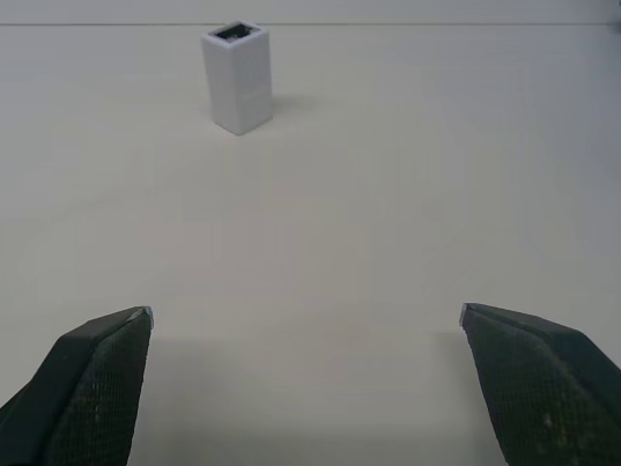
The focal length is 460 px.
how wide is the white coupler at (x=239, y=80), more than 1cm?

Yes.

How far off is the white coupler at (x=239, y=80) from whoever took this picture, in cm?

16

